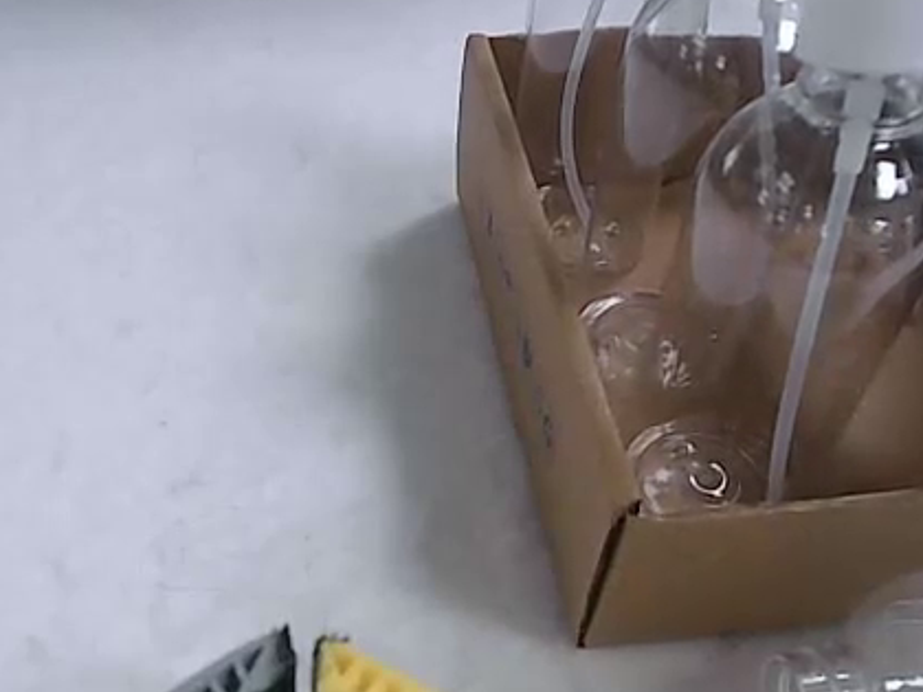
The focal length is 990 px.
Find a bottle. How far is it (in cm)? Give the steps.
Pixel: (827, 196)
Edges: (702, 162), (920, 272)
Size in pixels = √((920 - 702)² + (272 - 162)²) = 244 px
Real size ≈ 4.1 cm
Depth = focal length × real size / size in pixels = 990 × 4.1 / 244 = 16.6 cm
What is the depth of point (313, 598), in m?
0.214
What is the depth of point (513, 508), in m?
0.228
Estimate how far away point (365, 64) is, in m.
0.336
